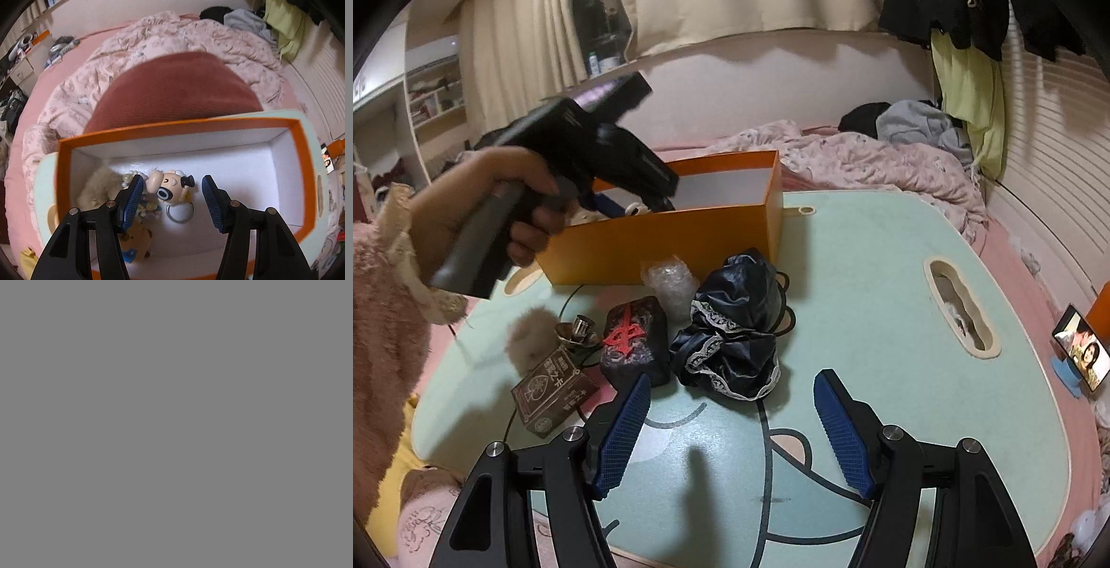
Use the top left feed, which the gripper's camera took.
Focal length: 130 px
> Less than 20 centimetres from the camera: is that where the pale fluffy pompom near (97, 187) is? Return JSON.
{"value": true}
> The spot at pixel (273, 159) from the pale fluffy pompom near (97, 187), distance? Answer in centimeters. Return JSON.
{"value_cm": 20.8}
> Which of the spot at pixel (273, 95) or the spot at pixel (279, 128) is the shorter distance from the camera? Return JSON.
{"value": "spot at pixel (279, 128)"}
